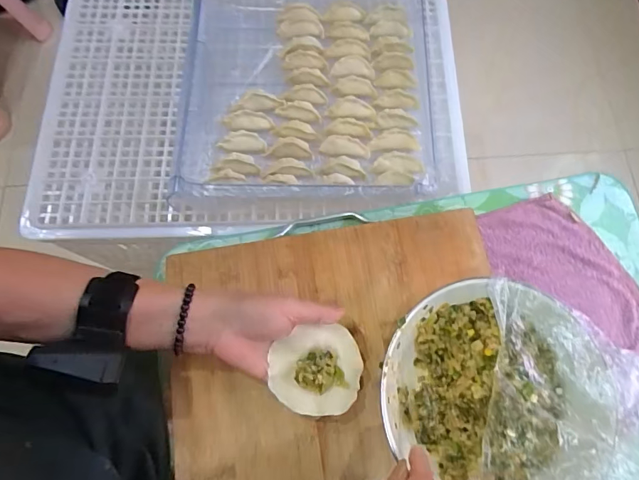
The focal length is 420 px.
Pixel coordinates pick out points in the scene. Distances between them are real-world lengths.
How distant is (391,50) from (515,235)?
0.364 metres

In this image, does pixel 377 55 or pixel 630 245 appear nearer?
pixel 630 245

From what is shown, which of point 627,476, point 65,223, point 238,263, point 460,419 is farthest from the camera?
point 65,223

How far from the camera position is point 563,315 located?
36.5 centimetres

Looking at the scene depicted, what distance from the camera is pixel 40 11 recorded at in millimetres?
1147

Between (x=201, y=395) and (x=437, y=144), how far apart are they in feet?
1.605

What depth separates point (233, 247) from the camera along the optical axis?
0.480m

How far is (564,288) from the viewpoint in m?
0.478

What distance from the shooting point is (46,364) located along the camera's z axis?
32.3 cm

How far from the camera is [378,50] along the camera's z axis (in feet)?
2.186

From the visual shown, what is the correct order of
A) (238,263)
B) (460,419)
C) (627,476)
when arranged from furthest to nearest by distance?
(238,263)
(460,419)
(627,476)

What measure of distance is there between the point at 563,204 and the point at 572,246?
55 mm

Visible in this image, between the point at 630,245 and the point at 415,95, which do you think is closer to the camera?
the point at 630,245

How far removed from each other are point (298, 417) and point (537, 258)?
1.082 ft

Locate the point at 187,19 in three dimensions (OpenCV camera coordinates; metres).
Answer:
(-0.222, -0.376, 0.719)

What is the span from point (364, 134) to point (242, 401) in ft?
1.340

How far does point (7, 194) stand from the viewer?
1024 millimetres

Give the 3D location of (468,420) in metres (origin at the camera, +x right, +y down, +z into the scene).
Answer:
(0.146, 0.174, 0.402)

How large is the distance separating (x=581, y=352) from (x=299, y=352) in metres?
0.249

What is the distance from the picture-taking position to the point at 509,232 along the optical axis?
1.637 feet

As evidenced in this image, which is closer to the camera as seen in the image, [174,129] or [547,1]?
[174,129]

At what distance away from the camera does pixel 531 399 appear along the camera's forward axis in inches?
14.10

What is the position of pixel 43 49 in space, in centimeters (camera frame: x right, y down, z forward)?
(-70.6, -49.4, 112.6)
